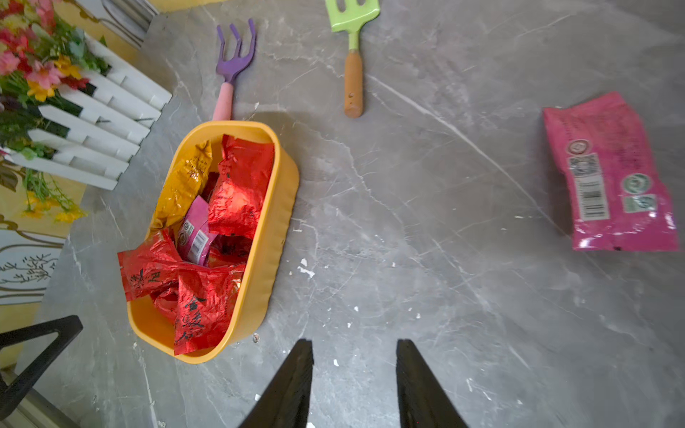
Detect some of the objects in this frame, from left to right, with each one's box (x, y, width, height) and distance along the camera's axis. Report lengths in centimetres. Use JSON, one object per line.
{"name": "white picket fence planter", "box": [3, 35, 169, 155], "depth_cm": 40.4}
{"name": "colorful artificial flower", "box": [54, 55, 28, 25], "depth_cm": 32.2}
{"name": "colorful artificial flower", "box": [55, 207, 32, 16], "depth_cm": 40.8}
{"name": "colorful artificial flower", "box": [61, 77, 28, 13], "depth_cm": 34.7}
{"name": "red foil packet", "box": [118, 229, 65, 72], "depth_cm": 25.2}
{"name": "yellow plastic bin", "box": [127, 121, 172, 243], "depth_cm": 24.9}
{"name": "yellow foil packet", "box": [148, 140, 64, 96], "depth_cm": 27.4}
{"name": "red foil packet", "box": [174, 264, 71, 91], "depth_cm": 22.3}
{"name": "pink snack packet", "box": [177, 196, 41, 70], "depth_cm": 26.4}
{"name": "red foil packet", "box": [208, 135, 66, 104], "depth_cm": 24.1}
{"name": "purple garden fork", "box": [212, 19, 45, 102], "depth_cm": 40.3}
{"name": "green spatula", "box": [325, 0, 55, 118], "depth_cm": 34.1}
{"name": "pink snack packet", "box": [544, 92, 134, 159], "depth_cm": 17.9}

